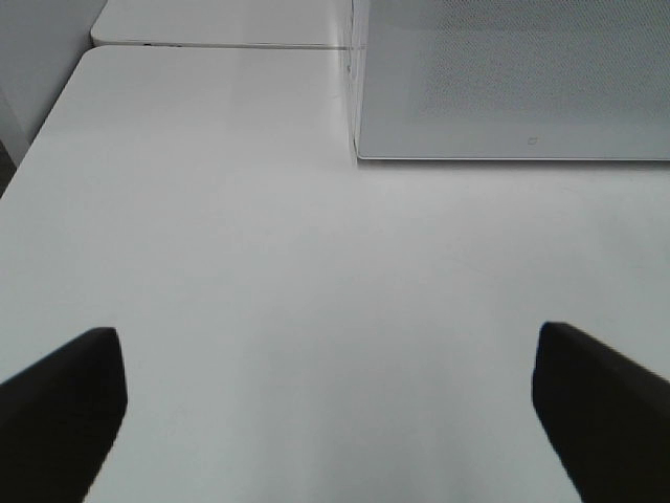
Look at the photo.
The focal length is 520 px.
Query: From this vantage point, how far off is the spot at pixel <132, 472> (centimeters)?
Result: About 33 centimeters
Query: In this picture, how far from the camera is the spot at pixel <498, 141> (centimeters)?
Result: About 49 centimeters
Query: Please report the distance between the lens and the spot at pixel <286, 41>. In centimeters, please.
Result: About 68 centimeters
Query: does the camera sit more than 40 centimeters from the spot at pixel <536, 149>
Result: Yes
